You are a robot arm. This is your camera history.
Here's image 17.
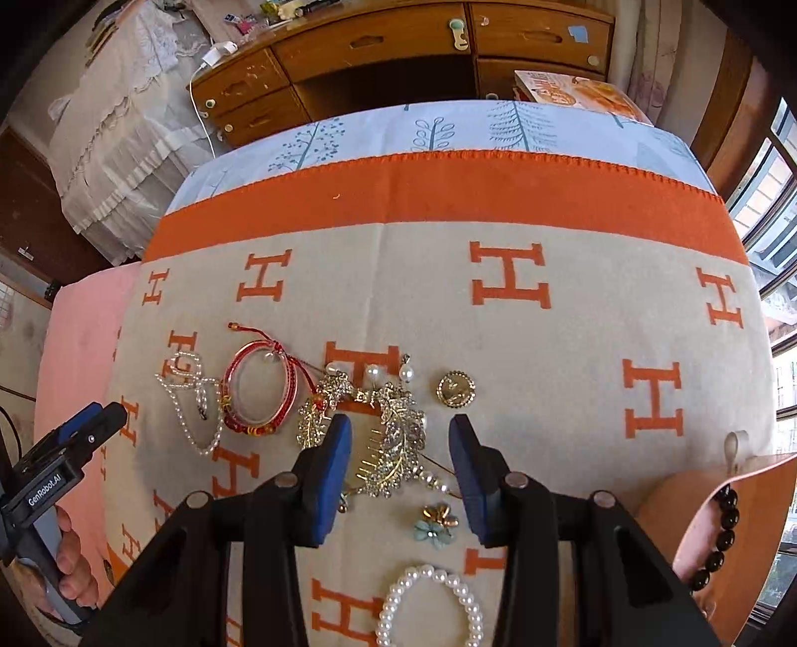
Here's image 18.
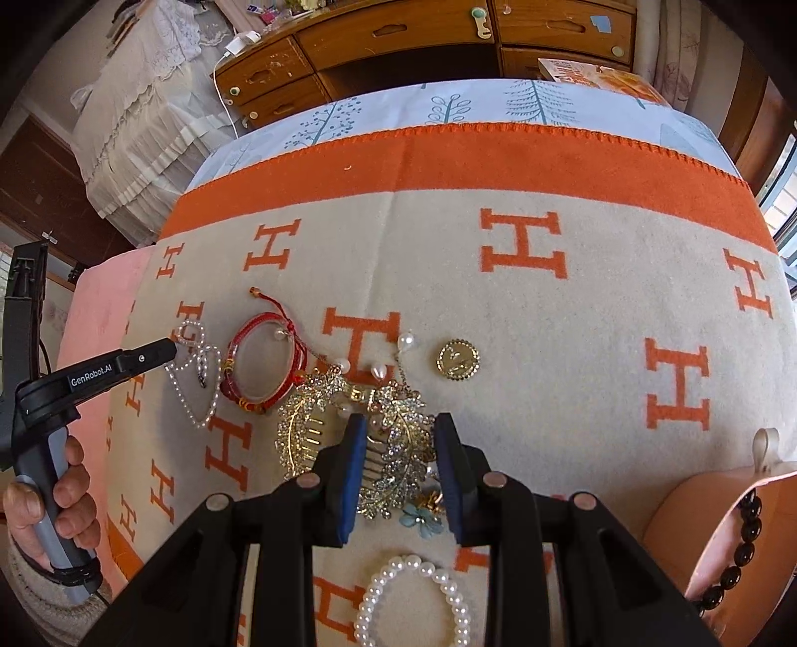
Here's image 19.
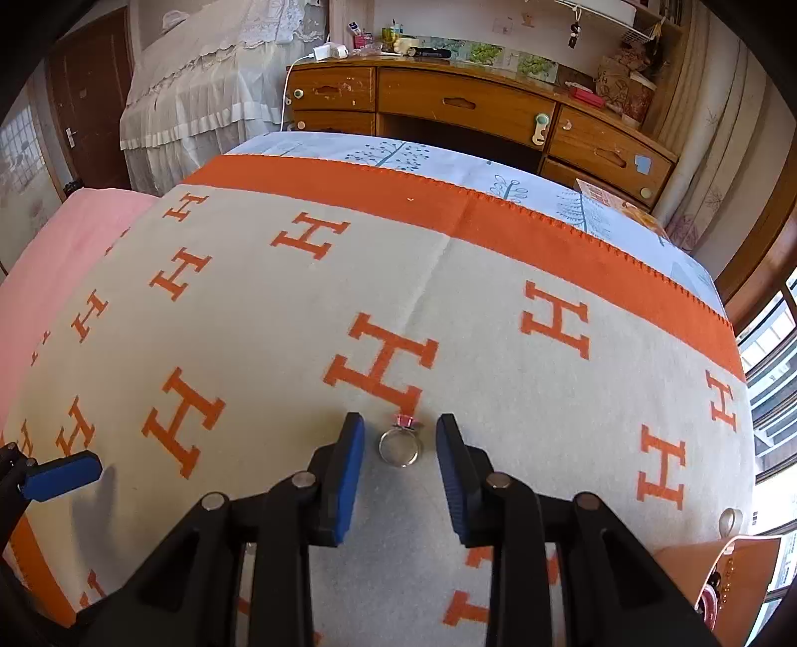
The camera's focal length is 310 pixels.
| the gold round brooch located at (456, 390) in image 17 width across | 20 mm |
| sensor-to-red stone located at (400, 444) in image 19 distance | 124 mm |
